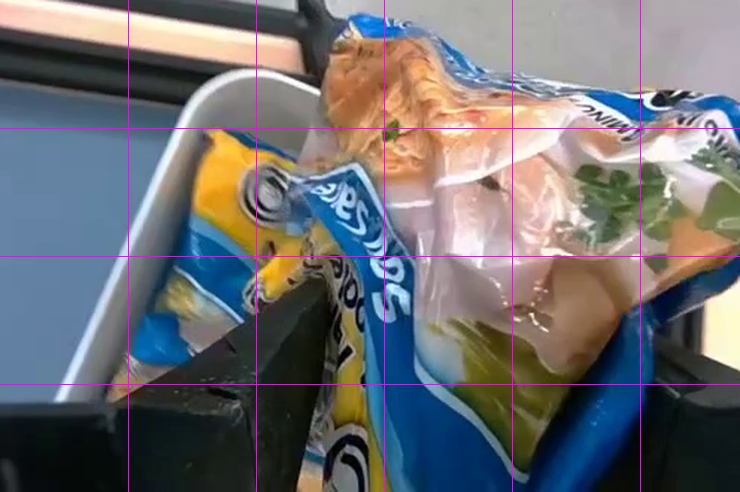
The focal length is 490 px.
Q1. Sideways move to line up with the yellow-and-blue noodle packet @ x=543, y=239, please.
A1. right 1.2 cm

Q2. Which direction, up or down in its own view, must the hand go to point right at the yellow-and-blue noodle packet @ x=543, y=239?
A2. up

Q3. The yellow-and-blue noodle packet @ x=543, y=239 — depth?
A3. 7.0 cm

